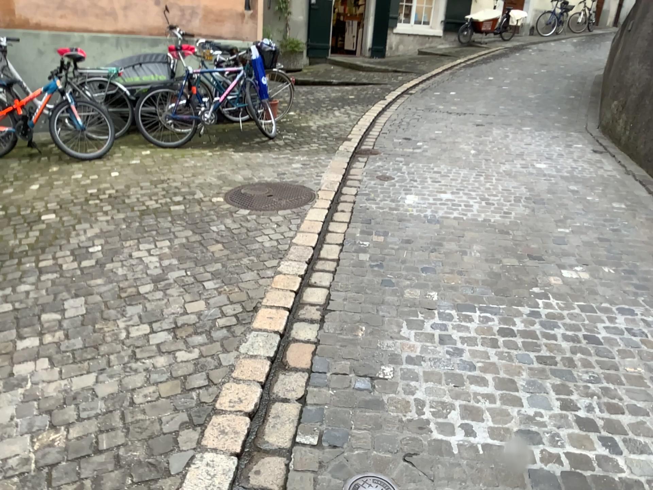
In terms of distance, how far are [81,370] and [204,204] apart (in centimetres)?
216

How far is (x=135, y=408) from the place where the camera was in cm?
207

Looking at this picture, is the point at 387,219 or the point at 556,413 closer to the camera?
the point at 556,413

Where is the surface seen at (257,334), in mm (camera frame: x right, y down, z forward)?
(-300, 421, 2551)

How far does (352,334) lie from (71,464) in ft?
4.36

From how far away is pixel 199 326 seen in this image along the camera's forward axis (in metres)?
2.60

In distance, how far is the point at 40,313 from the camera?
275 cm

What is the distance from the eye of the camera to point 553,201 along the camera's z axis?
15.1 feet

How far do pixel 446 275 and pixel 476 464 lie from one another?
1505 millimetres

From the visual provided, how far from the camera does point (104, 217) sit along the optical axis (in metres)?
4.08

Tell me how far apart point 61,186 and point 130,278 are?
2.32 metres

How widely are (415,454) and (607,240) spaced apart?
105 inches

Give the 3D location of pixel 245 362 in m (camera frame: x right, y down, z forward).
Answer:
(-0.33, 0.51, 2.34)

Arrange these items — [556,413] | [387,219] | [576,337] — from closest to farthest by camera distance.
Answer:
1. [556,413]
2. [576,337]
3. [387,219]

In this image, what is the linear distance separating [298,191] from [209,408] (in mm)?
2697

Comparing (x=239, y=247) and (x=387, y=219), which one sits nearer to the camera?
(x=239, y=247)

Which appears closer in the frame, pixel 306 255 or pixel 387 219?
pixel 306 255

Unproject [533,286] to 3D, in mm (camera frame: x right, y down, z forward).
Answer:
(1246, 238, 3168)

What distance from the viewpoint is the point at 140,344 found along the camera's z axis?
2.47 meters

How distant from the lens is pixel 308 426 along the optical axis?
205 cm

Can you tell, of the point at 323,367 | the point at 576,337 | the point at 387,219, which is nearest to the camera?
the point at 323,367

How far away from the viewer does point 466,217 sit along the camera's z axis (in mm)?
4211

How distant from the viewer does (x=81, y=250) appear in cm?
350
